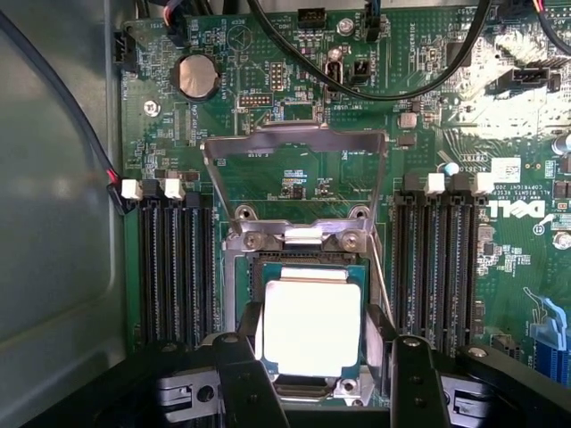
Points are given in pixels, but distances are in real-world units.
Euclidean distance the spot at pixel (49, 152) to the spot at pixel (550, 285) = 22.3 centimeters
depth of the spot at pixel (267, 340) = 14.1 centimeters
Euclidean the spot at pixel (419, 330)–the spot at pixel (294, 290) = 6.9 centimeters
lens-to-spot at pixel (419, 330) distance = 16.6 centimeters
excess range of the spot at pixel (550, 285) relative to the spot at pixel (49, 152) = 3.1 centimeters
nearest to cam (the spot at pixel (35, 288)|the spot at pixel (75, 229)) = The spot at pixel (35, 288)
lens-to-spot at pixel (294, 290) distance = 14.1 centimeters
